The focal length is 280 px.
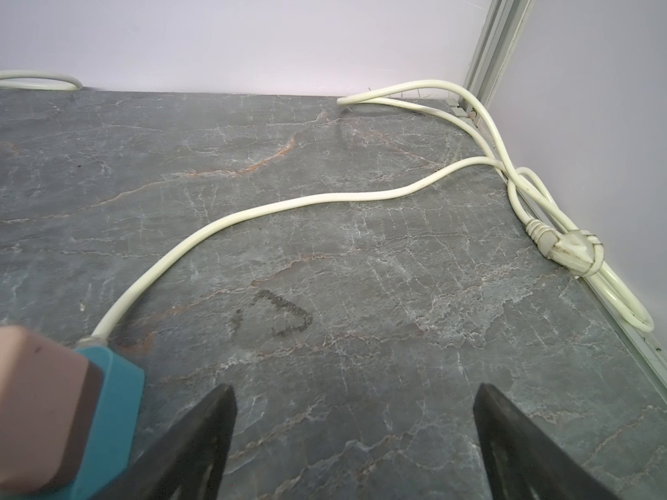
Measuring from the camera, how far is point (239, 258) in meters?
0.212

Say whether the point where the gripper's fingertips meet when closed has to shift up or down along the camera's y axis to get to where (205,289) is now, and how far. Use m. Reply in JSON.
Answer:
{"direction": "up", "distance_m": 0.023}

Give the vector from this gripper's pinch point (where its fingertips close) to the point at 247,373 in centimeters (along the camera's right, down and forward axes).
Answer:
(-5.4, 1.8, 6.9)

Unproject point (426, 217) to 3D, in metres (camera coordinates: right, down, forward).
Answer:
(0.084, -0.027, 0.245)

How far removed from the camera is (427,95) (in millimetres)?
414

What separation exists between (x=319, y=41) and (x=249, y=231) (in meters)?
0.278

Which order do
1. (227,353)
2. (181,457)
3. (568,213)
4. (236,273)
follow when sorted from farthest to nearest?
1. (568,213)
2. (236,273)
3. (227,353)
4. (181,457)

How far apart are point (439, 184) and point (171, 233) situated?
0.789 feet

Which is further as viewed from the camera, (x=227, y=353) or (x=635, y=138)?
(x=635, y=138)

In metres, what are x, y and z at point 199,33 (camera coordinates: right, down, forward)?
(-0.159, -0.244, 0.341)

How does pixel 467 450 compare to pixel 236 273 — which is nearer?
pixel 467 450

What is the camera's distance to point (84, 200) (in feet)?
0.791

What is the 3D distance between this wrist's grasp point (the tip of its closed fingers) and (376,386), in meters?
0.073

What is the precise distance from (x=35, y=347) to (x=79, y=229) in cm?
15.8

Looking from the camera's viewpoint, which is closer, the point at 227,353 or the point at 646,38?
the point at 227,353

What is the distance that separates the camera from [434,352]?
174 millimetres

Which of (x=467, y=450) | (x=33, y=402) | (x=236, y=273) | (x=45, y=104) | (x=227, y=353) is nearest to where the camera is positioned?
(x=33, y=402)

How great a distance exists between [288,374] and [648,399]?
21.9 cm

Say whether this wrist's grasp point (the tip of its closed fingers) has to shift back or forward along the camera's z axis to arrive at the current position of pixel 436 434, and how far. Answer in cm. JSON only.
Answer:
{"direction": "forward", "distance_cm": 5.3}

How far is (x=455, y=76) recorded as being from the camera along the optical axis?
40.9cm

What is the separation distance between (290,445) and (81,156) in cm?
30.0

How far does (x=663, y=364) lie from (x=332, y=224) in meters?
0.249

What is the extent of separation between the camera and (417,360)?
0.171m

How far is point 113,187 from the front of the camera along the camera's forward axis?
251mm

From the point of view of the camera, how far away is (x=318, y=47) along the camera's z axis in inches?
14.31

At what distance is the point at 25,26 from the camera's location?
32.4cm

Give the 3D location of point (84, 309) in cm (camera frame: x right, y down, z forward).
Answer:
(-15.2, 3.4, 18.6)
